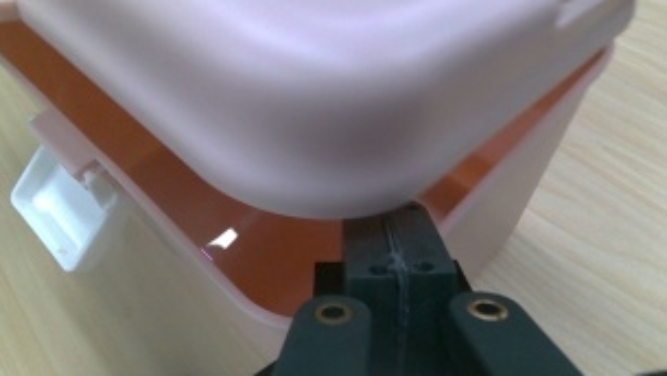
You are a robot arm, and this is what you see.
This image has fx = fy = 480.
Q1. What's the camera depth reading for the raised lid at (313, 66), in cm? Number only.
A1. 7.5

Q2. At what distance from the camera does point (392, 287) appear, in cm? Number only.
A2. 7.9

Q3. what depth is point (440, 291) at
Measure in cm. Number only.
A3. 7.9

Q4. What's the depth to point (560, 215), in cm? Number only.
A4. 26.4

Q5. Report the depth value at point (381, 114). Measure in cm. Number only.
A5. 7.8

